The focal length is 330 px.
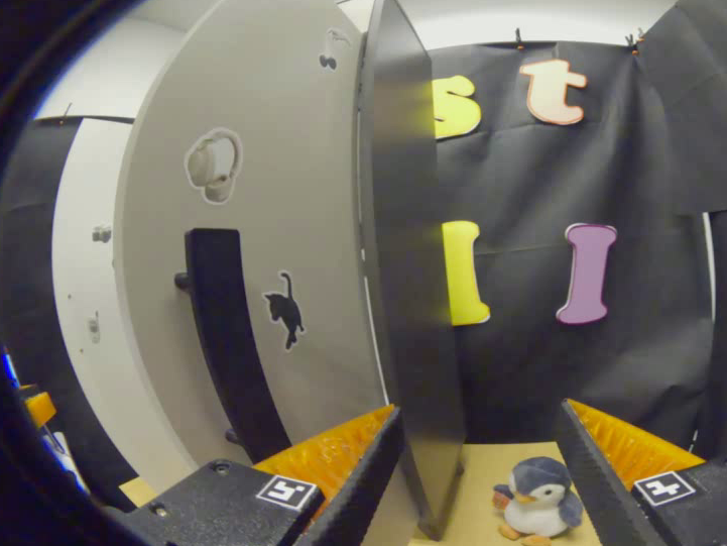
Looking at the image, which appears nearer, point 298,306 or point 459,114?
point 298,306

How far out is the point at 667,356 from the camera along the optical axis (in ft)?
1.831

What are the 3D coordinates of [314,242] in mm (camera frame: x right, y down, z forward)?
(-42, -28, 269)

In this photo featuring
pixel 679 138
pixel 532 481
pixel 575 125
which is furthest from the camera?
pixel 575 125

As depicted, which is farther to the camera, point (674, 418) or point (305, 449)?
point (674, 418)

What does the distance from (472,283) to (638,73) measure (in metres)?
0.909

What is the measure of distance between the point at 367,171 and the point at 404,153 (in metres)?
0.124

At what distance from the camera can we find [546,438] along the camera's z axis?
76.1 centimetres

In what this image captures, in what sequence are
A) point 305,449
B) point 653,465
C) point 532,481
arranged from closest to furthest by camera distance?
point 653,465, point 305,449, point 532,481

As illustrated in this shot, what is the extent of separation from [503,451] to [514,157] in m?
0.916

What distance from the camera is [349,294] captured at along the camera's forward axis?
30.8 cm

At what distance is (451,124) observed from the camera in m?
0.806

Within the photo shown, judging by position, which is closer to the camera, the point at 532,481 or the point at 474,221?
the point at 532,481

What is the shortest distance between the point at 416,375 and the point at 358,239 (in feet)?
0.691

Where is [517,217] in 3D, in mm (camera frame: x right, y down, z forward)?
(383, -165, 741)

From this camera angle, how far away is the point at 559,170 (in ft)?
2.234

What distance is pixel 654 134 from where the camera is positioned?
525mm

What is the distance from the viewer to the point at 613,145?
59.1 centimetres

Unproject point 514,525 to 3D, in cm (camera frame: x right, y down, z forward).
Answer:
(20.2, 49.1, 34.5)

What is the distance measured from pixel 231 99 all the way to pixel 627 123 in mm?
922

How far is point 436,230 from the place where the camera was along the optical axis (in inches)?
21.59

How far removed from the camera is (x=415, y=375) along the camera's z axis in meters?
0.390

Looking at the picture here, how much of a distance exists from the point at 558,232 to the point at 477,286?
265mm
